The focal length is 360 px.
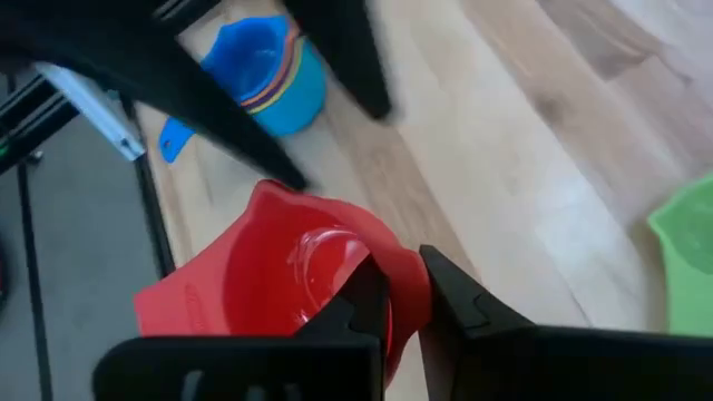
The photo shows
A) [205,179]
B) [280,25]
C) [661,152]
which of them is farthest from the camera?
[205,179]

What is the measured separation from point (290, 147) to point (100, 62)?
228 mm

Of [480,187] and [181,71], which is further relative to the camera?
[480,187]

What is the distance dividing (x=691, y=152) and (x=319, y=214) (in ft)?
0.747

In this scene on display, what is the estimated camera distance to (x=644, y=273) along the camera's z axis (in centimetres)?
20.2

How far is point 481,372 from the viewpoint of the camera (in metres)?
0.057

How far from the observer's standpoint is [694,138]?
0.679 ft

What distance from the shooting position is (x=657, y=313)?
19.6 centimetres

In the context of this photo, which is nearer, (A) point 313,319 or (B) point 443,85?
(A) point 313,319

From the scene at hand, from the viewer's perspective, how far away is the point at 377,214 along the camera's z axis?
0.866ft

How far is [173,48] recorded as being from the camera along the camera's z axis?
7.8 cm

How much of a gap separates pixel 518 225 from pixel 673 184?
0.087m

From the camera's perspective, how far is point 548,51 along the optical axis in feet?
0.806

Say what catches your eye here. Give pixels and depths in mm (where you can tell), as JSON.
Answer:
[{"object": "flat handle", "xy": [177, 301]}, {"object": "red measuring cup", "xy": [277, 267], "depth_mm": 115}]

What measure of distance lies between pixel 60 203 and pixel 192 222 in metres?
1.773

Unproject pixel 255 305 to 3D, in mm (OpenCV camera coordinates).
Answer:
(-33, 32, 111)

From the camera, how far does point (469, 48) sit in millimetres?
266

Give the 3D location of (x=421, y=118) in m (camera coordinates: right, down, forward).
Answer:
(0.043, -0.063, 0.268)
